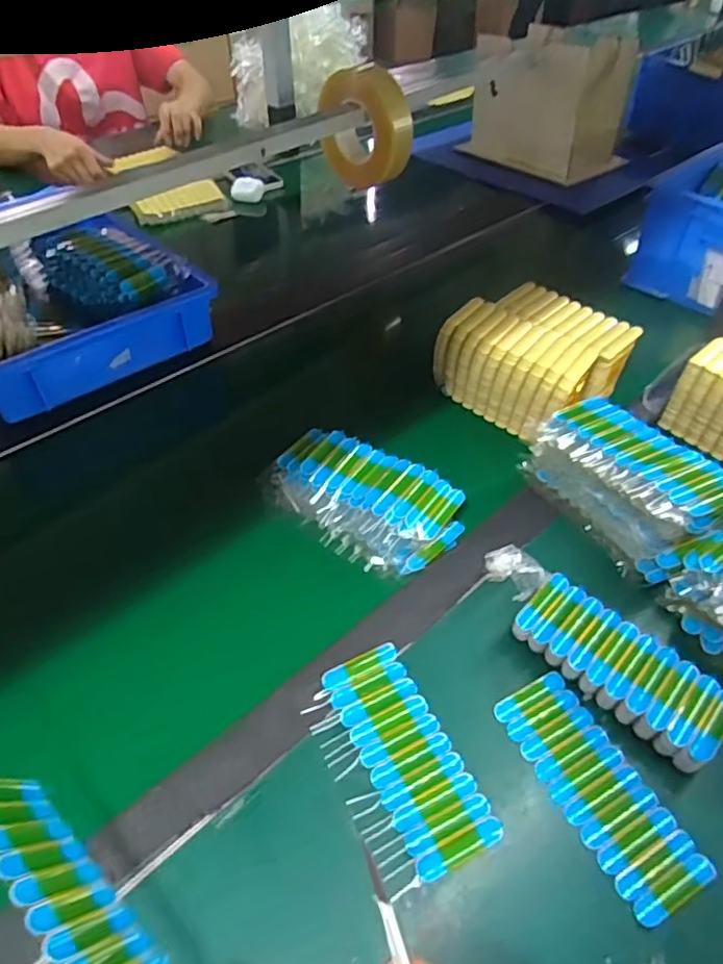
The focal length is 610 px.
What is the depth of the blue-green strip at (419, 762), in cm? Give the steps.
Endpoints: (337, 666), (458, 866)
Physical span: about 16.7 cm
Apparent span = sqrt((458 - 337)^2 + (866 - 666)^2) = 234 px
Distance = focal length * physical span / apparent span = 610 * 16.7 / 234 = 43.5 cm
